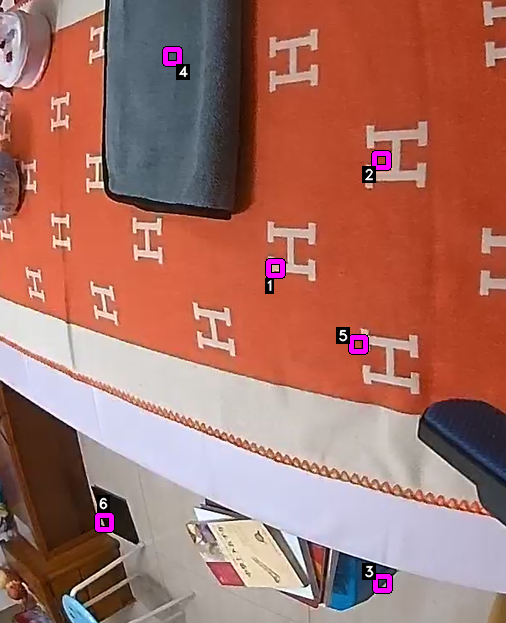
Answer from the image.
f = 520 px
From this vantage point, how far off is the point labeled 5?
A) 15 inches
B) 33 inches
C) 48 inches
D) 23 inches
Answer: A
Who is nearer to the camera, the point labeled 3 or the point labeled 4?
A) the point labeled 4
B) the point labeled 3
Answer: A
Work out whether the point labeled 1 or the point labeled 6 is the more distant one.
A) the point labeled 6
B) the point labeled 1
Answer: A
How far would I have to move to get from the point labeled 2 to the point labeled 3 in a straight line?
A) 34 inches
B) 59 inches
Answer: A
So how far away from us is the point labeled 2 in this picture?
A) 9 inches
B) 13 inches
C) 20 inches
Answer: B
